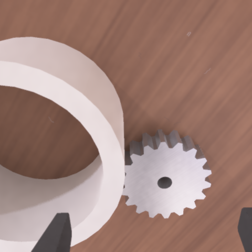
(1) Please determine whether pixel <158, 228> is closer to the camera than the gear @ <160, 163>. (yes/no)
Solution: No.
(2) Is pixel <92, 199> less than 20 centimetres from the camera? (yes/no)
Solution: Yes.
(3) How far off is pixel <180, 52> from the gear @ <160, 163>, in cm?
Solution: Roughly 5.9 centimetres.
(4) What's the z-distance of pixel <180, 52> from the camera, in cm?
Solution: Roughly 14.5 centimetres.
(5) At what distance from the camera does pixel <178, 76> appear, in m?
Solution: Roughly 0.151 metres.
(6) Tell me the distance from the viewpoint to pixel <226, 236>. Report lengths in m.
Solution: Roughly 0.202 metres.
